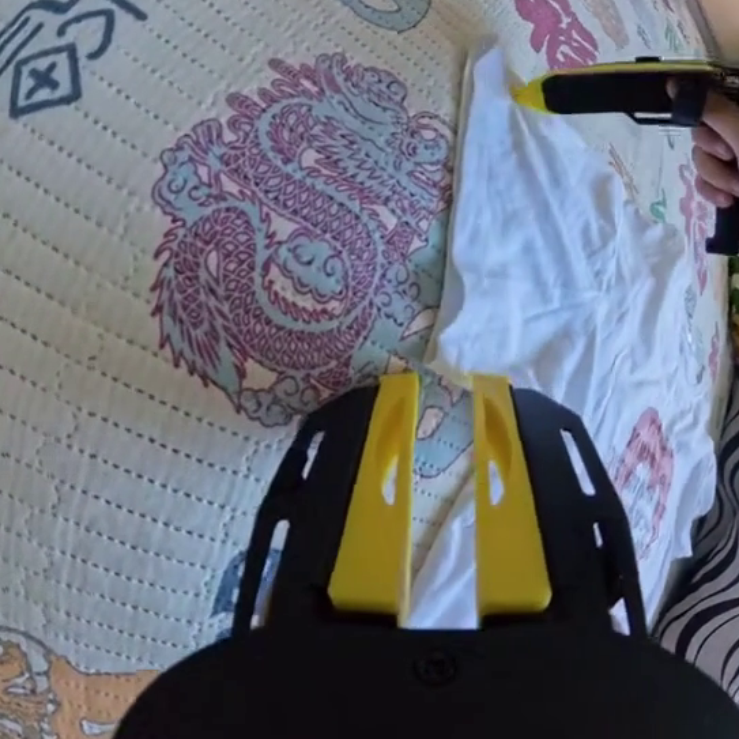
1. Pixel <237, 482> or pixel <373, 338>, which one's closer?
pixel <237, 482>
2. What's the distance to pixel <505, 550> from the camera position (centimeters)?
6.5 centimetres
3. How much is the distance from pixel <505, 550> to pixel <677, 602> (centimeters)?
85.2 centimetres
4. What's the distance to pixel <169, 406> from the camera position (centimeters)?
11.5 centimetres
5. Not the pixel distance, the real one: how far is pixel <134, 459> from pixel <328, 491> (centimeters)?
7.2 centimetres
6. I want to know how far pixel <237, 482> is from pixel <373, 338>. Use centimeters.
7.2 centimetres
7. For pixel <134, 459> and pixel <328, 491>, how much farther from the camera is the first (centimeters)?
2.8 centimetres
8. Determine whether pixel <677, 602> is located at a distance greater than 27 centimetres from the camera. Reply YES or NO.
YES
